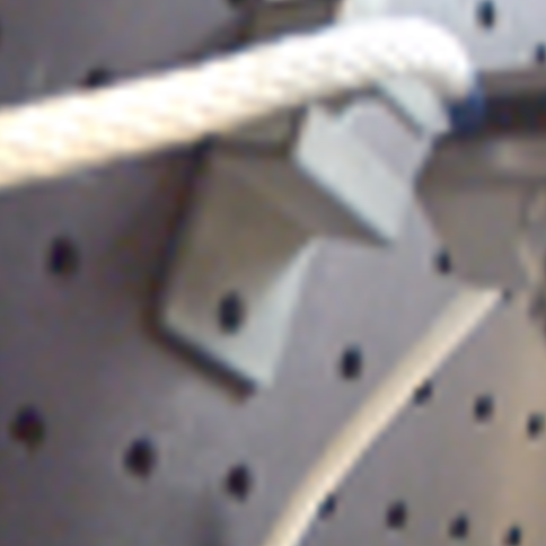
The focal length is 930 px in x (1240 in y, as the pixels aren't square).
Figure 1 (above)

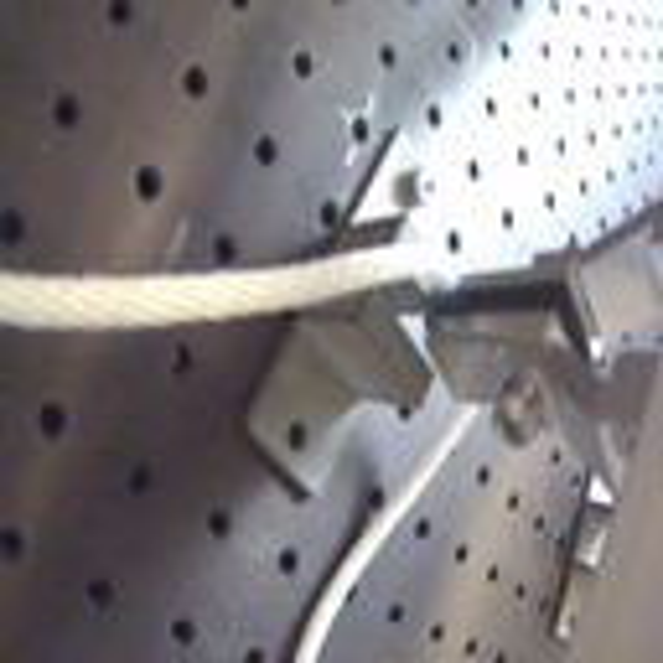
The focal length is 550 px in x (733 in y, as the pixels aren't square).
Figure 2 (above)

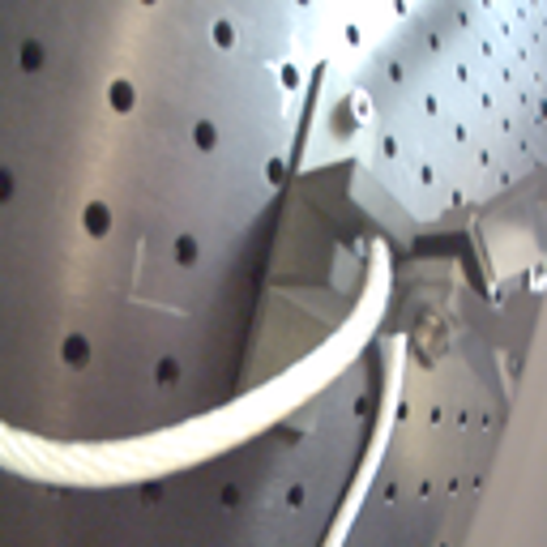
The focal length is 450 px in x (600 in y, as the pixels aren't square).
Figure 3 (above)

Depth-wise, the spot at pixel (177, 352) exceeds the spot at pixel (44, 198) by 2.0 cm.
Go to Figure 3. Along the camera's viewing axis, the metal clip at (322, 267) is 11.1 cm out.
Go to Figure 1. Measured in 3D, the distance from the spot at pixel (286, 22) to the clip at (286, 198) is 2.6 cm.
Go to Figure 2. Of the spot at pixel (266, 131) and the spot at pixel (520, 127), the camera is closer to the spot at pixel (266, 131).
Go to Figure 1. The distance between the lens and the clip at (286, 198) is 18.1 cm.
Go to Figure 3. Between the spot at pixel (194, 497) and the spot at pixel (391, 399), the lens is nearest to the spot at pixel (194, 497).
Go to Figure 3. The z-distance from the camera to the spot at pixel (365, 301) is 10.2 cm.
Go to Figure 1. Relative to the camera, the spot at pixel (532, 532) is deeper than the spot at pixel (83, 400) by 8.6 cm.
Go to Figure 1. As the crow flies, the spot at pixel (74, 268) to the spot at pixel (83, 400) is 1.9 cm.
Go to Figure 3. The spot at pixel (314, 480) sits 14.2 cm from the camera.
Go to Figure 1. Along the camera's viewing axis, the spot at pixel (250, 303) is 18.7 cm out.
